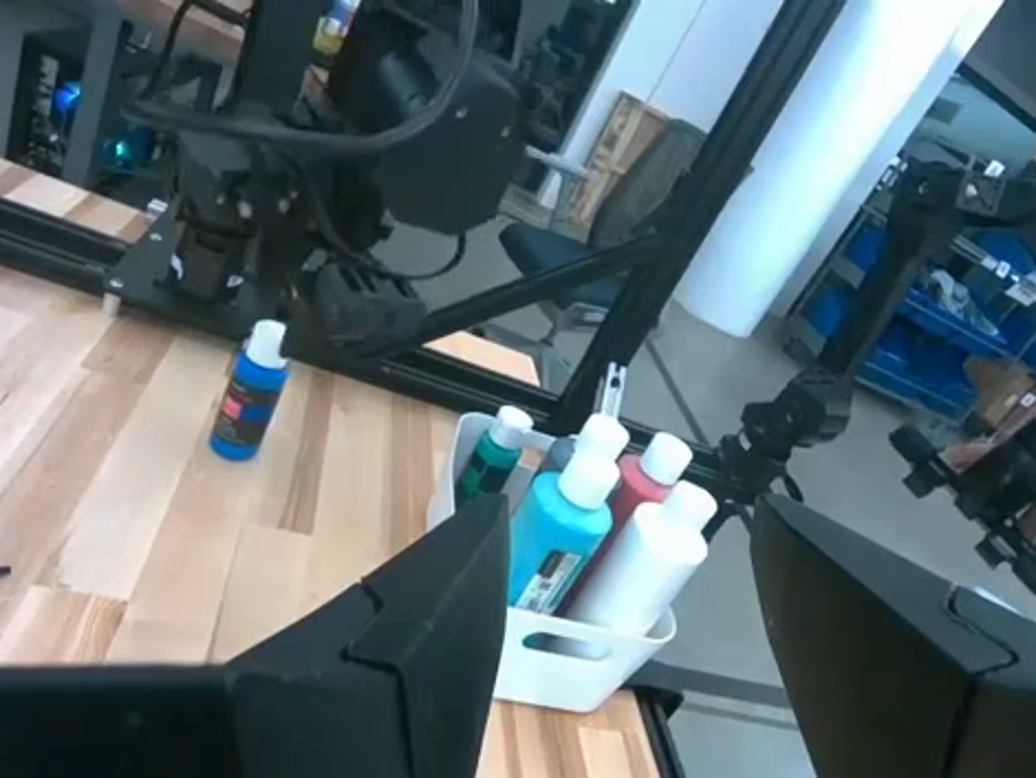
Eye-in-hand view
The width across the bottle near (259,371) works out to 0.033 meters.
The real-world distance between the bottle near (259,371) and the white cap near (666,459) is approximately 0.271 meters.
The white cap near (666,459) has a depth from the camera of 0.449 meters.
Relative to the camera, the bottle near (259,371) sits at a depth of 0.467 meters.
